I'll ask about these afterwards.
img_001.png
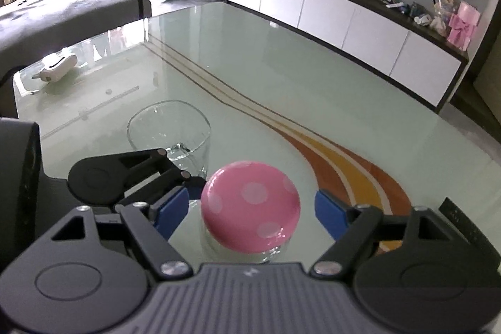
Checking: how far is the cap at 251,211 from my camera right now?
0.132 meters
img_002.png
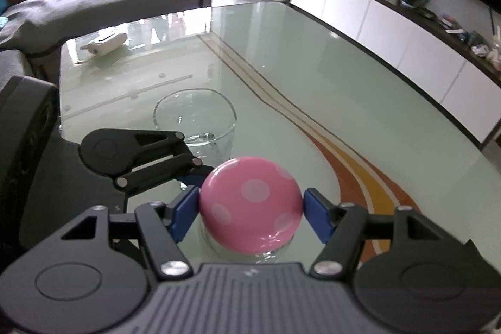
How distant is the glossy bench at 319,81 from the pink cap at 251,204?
0.440 meters
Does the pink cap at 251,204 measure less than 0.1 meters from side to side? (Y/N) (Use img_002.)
Y
